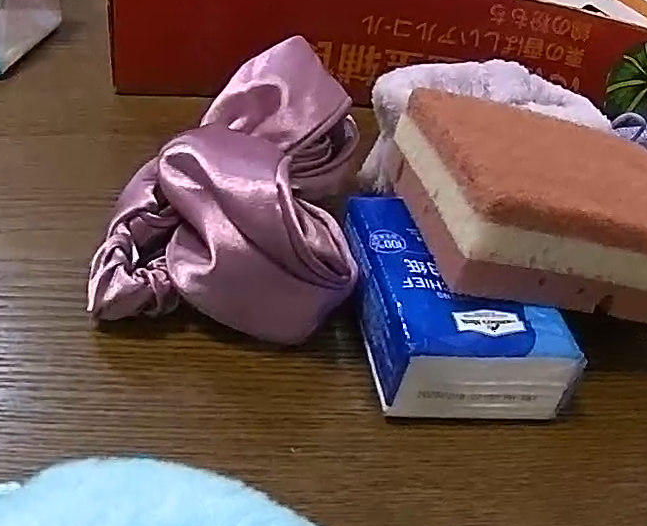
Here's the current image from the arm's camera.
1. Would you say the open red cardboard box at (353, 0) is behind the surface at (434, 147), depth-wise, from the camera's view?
Yes
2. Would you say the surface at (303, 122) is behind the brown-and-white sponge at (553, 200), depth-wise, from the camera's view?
Yes
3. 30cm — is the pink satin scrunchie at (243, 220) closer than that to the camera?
Yes
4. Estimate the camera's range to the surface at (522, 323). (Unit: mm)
Its depth is about 196mm.
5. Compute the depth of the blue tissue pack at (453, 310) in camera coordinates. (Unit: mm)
The depth is 197mm.
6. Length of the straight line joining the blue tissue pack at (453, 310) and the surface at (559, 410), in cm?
About 4.4cm, straight-line.
